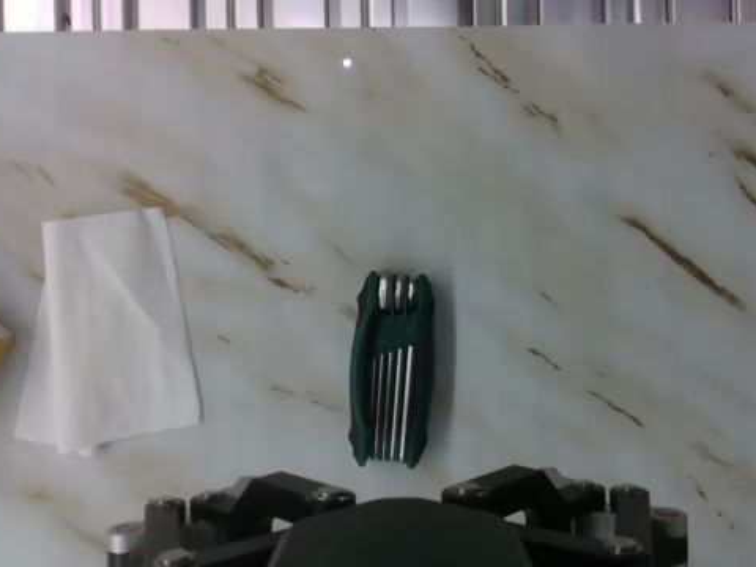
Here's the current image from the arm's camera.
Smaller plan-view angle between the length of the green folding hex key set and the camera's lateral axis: 90°
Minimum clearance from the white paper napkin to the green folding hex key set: 9.2 cm
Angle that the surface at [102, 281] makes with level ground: 7°
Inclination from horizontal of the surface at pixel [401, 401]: 2°
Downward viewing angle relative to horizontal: 88°
